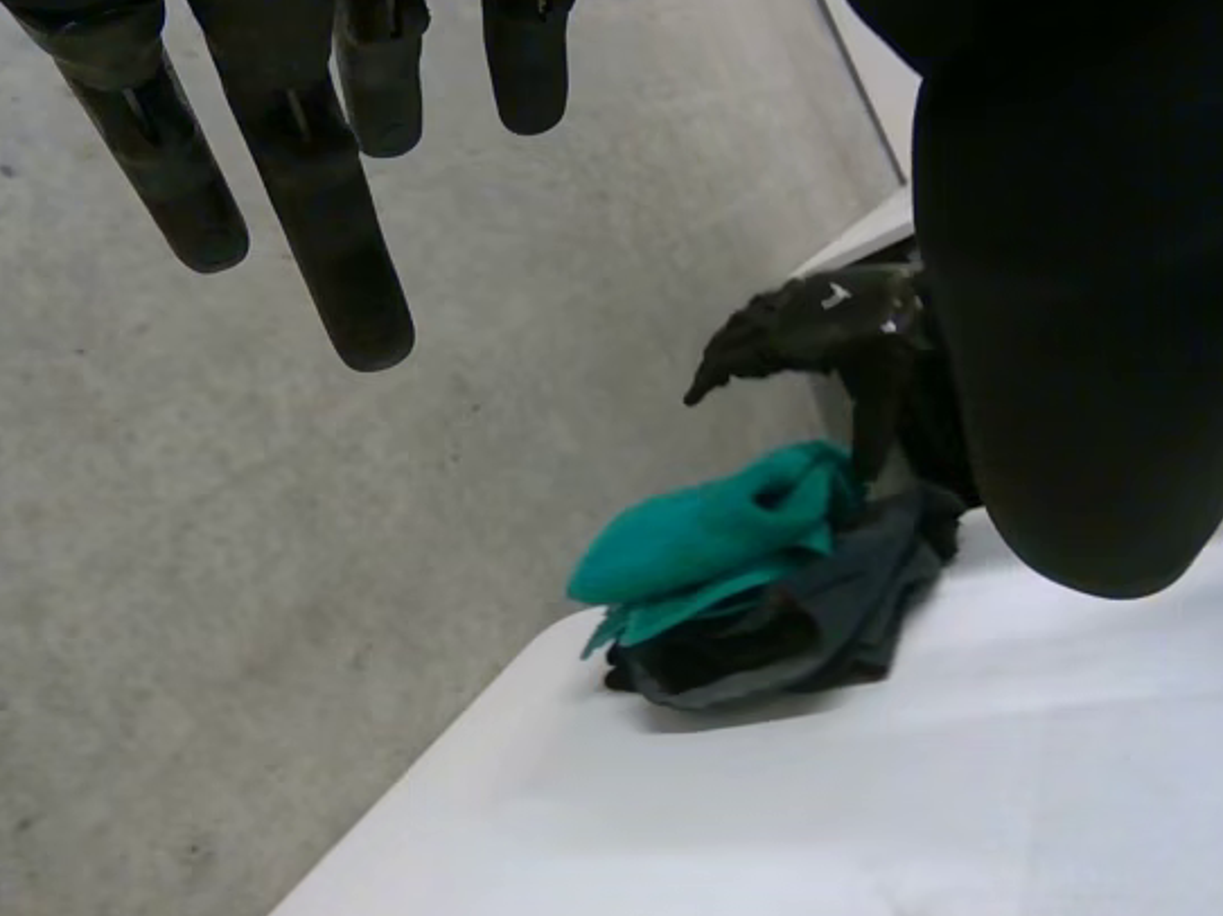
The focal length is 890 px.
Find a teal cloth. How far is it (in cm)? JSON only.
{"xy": [700, 547], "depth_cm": 58.2}
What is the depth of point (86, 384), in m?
0.685
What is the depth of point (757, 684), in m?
0.551
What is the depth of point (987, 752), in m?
0.432
